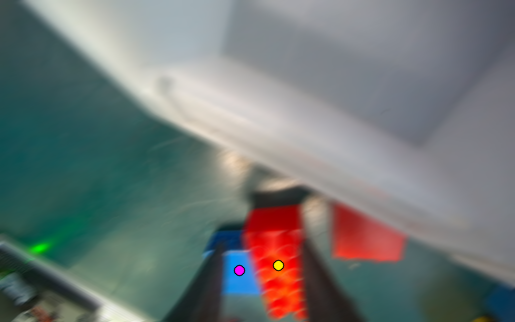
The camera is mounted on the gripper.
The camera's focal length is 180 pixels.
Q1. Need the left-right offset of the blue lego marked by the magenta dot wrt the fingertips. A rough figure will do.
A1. left: 1 centimeter

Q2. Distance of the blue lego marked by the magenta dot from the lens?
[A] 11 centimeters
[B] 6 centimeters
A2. A

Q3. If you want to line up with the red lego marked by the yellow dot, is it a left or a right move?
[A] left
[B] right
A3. B

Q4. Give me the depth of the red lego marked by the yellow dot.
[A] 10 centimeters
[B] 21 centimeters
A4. A

